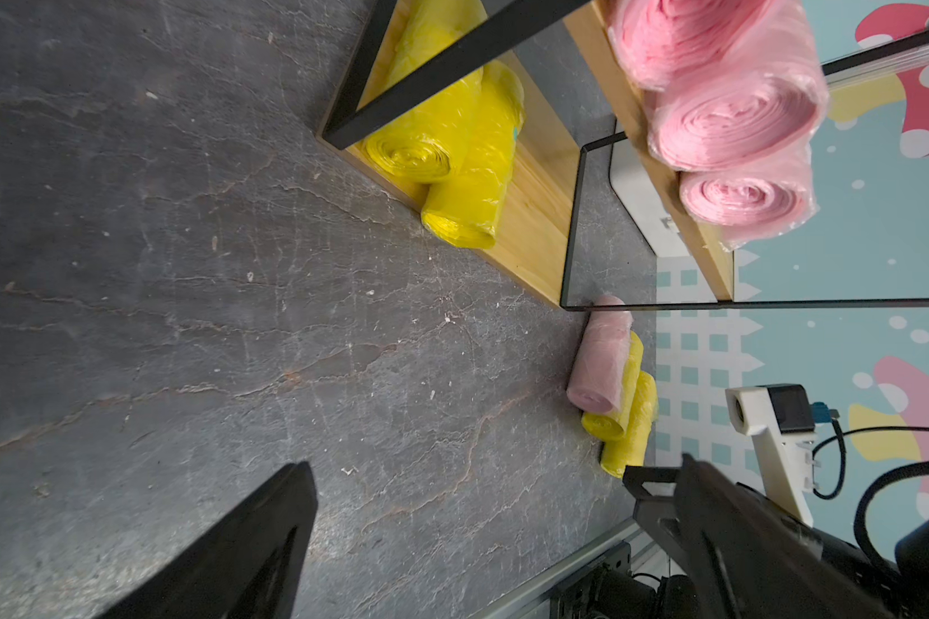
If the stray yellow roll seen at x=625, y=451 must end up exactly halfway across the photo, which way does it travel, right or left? Left.
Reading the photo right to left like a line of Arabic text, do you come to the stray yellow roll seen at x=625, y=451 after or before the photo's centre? Before.
